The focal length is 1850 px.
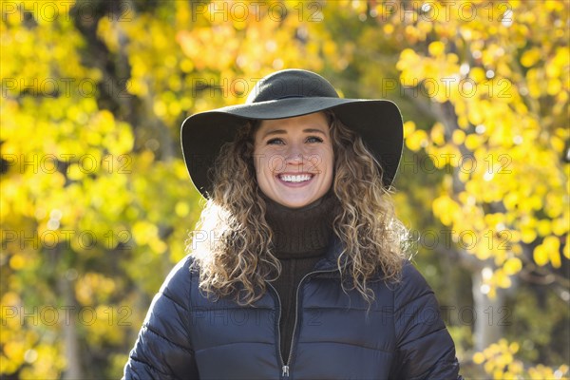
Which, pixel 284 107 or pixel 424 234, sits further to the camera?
pixel 424 234

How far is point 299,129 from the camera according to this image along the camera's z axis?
5973mm

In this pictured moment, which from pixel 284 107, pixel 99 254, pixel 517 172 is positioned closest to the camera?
pixel 284 107

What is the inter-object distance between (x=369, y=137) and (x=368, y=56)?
10169mm

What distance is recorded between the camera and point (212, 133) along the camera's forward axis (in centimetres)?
639

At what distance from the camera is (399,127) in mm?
6176

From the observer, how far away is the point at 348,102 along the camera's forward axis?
5719mm

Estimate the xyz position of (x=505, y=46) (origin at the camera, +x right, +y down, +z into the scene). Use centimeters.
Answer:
(103, -67, 860)

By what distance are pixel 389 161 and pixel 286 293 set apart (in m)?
0.72

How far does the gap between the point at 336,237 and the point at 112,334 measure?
741 inches

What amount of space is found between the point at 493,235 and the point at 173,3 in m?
9.56

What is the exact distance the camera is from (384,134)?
20.5ft

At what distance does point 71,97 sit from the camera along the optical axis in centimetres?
1908

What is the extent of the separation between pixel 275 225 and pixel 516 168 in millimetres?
2895

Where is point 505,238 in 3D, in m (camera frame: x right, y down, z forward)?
(1.12, 0.25, 9.33)

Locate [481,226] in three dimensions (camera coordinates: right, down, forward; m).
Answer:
(0.98, 0.18, 9.26)

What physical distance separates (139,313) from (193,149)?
15398 mm

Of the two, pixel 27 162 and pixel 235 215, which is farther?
pixel 27 162

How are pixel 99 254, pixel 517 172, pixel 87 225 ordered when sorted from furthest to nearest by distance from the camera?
pixel 99 254 → pixel 87 225 → pixel 517 172

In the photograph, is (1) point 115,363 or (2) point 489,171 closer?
(2) point 489,171

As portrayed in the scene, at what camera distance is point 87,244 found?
21875 millimetres

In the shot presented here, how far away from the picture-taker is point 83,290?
24.7 meters

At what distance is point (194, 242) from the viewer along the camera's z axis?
6.32 meters
